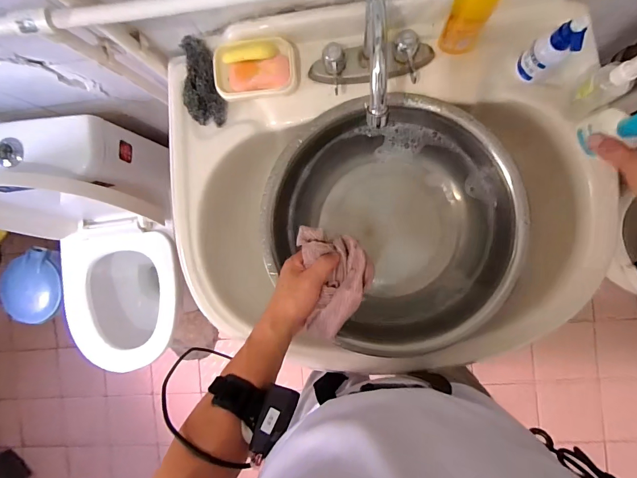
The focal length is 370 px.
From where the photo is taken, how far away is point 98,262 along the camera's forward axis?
3.597ft

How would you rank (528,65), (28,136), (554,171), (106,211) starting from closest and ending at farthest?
(528,65) → (554,171) → (28,136) → (106,211)

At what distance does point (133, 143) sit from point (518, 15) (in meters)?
0.799

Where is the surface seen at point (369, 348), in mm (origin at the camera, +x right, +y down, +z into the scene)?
(74, 158, 540)

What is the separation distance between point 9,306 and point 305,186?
120.3 cm

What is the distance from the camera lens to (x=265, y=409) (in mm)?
407

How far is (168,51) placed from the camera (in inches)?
24.56

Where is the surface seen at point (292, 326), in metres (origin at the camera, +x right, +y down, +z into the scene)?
(-0.033, 0.107, 0.459)

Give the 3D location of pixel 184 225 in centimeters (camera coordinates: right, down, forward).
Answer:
(-21.6, -2.2, 60.2)

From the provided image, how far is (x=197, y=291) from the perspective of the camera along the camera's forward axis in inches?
24.20

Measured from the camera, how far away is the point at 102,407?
1.511 m

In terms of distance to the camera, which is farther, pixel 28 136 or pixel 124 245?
pixel 124 245

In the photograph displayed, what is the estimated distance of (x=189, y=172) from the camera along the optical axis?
0.603 meters

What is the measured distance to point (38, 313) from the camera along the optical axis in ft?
4.169

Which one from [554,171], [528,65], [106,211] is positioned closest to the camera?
[528,65]

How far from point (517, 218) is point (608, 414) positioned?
1.229 m

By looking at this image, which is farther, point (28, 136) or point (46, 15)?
point (28, 136)

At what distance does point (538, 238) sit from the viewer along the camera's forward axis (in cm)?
61.2

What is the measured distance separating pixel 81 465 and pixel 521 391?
177.4 centimetres

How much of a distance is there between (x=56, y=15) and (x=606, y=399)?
1.780 meters

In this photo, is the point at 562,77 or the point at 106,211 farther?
the point at 106,211

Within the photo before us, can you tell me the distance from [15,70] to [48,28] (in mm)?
302

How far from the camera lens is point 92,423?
1.537m
